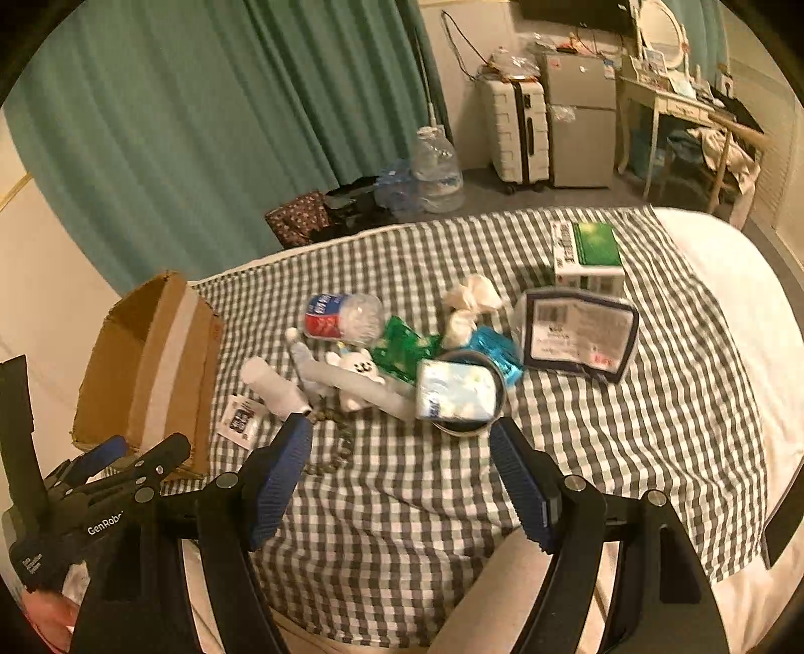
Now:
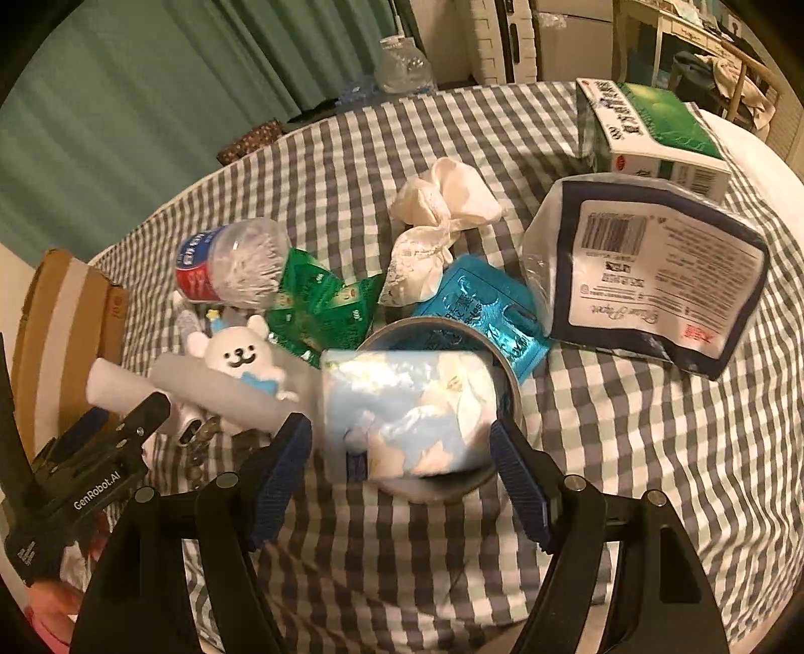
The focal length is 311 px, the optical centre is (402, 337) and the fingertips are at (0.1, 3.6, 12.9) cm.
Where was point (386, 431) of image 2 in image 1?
[448, 395]
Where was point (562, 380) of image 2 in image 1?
[528, 385]
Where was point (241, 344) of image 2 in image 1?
[363, 361]
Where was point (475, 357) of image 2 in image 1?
[486, 369]
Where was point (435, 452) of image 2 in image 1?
[469, 406]
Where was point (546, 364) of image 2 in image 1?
[521, 378]
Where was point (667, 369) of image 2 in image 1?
[588, 380]
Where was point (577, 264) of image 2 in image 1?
[535, 329]
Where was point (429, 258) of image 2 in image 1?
[466, 326]
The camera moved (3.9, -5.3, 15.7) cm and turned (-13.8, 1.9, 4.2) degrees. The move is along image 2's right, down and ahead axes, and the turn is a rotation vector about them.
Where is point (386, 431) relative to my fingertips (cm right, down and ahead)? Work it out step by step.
Match in image 1: (448, 395)
Lens distortion: small
With the camera's turn undone = (448, 395) rotated by (13.8, -1.9, -4.2) degrees = (438, 316)
Shift in y = 316 - 431 = -115 px
Pixels from centre = 316 - 337 = -21 px
Depth = (focal length × move down - pixels from centre × move ahead) / shift = (311 × (-5.3) - (-21) × 15.7) / (-115) = (-1648.3 - (-329.7)) / (-115) = -1318.6 / (-115) = 11.5 cm
Right of the camera = (x - centre x) × depth / focal length = (386 - 402) × 11.5 / 311 = -0.6 cm
Down from the camera = (y - centre y) × depth / focal length = (431 - 337) × 11.5 / 311 = 3.5 cm
From the fingertips = (right, down, depth) - fingertips = (-0.6, 3.5, 11.5) - (0.1, 3.6, 12.9) = (-0.7, -0.1, -1.4) cm
Would closing now pinch that exact spot? yes
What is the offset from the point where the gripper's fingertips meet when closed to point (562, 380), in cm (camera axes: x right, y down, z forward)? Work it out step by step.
Match in image 1: (528, 385)
Lens distortion: noticeable, but triangulation still works here
With the camera's turn undone = (528, 385) rotated by (13.8, -1.9, -4.2) degrees = (516, 301)
Shift in y = 301 - 380 = -79 px
Pixels from centre = 301 - 337 = -36 px
Depth = (focal length × move down - pixels from centre × move ahead) / shift = (311 × (-5.3) - (-36) × 15.7) / (-79) = (-1648.3 - (-565.2)) / (-79) = -1083.1 / (-79) = 13.7 cm
Right of the camera ≈ 7.9 cm
Down from the camera ≈ 2.1 cm
From the fingertips = (right, down, depth) - fingertips = (7.9, 2.1, 13.7) - (0.1, 3.6, 12.9) = (7.8, -1.5, 0.8) cm
Would closing now pinch that exact spot? no
